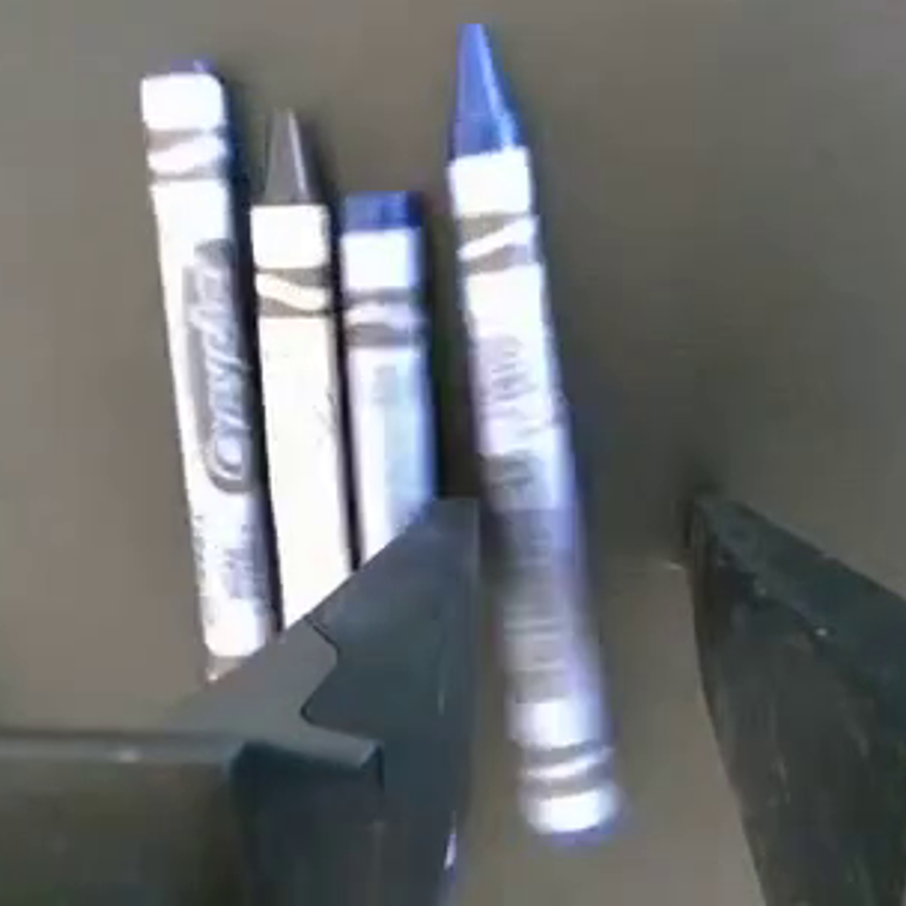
**Suppose the outermost blue crayon near (x=558, y=710) and the outermost grey crayon near (x=180, y=96) swapped spots. In the image, which side of the outermost blue crayon near (x=558, y=710) would the outermost grey crayon near (x=180, y=96) then be on: left or right?**
right

**If this photo were printed on thin paper and held up to a light, would the outermost grey crayon near (x=180, y=96) look to the right or left of the outermost blue crayon near (x=558, y=710) when seen from the front?**
left

